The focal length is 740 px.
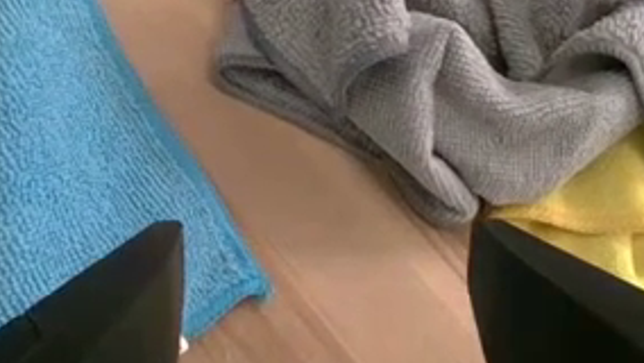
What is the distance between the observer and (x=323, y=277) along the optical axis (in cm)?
24.0

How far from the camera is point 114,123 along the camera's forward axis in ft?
0.727

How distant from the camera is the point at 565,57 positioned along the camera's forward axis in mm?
257

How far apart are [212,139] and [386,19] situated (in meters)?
0.069

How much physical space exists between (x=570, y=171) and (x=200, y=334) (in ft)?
0.441

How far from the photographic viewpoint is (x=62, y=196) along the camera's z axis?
0.205 meters

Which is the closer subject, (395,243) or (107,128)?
(107,128)

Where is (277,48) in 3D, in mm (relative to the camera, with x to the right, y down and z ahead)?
(-15, -44, 240)

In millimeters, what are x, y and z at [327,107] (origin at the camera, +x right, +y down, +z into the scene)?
(2, -25, 250)

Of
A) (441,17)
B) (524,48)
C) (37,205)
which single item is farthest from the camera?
(524,48)

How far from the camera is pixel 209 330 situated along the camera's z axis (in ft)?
0.713

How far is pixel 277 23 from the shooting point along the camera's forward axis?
0.237 metres

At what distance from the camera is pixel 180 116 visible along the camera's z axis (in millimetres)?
239

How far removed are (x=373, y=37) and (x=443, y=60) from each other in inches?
1.17

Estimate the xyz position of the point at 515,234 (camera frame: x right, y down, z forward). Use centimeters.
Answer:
(2.6, 0.7, 10.3)

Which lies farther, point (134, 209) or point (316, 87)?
point (316, 87)

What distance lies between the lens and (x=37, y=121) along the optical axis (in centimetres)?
21.1

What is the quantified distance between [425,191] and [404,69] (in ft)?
0.156

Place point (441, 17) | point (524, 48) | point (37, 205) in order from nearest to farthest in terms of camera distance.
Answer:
point (37, 205) → point (441, 17) → point (524, 48)

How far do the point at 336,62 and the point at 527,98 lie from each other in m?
0.065

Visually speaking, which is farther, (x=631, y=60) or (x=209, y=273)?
(x=631, y=60)

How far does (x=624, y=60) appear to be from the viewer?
252mm

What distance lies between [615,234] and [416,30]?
0.107m
